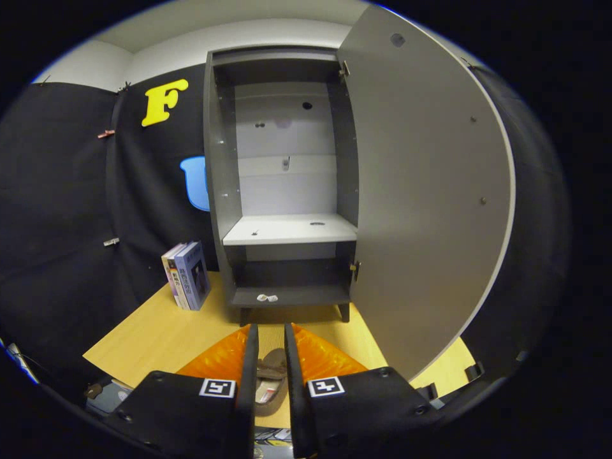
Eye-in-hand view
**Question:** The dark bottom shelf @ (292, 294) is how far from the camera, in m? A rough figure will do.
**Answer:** 0.53 m.

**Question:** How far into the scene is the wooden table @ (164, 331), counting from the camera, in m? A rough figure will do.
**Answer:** 0.45 m.

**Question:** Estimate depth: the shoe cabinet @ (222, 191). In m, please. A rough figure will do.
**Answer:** 0.48 m.

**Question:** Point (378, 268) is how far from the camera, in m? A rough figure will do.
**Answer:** 0.36 m.

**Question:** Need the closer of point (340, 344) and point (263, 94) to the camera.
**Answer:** Point (340, 344).

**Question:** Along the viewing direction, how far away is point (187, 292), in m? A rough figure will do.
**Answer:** 0.57 m.

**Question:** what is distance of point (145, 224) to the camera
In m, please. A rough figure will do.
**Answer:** 0.82 m.

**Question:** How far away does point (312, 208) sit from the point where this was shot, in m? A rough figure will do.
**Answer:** 0.75 m.

